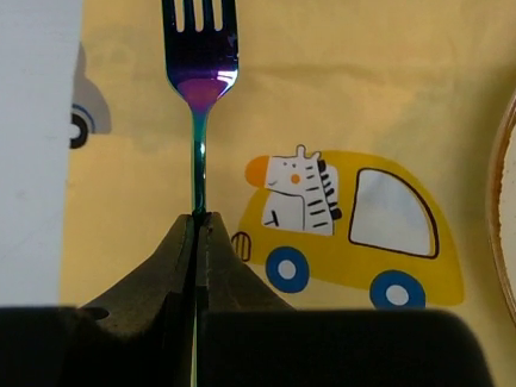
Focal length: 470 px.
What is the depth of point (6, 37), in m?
0.24
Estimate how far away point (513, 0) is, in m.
0.15
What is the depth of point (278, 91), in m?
0.19
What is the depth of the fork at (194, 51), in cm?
14.4
